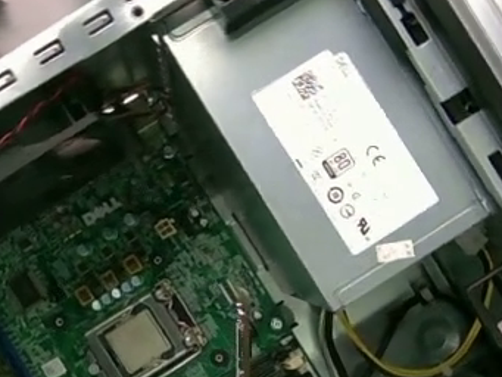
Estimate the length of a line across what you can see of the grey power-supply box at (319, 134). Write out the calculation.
Physical size ≈ 11.6 cm
Edge pixels: (257, 27), (399, 271)
Size in pixels = √((399 − 257)² + (271 − 27)²) = 282 px
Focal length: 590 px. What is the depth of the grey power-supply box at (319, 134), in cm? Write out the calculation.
Depth = focal length × physical size ÷ size in pixels = 590 × 11.6 ÷ 282 = 24.3 cm
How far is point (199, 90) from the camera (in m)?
0.24
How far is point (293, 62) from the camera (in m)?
0.24
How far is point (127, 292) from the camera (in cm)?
37.7
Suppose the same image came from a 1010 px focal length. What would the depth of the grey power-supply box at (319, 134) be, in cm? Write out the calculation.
Depth = focal length × physical size ÷ size in pixels = 1010 × 11.6 ÷ 282 = 41.5 cm
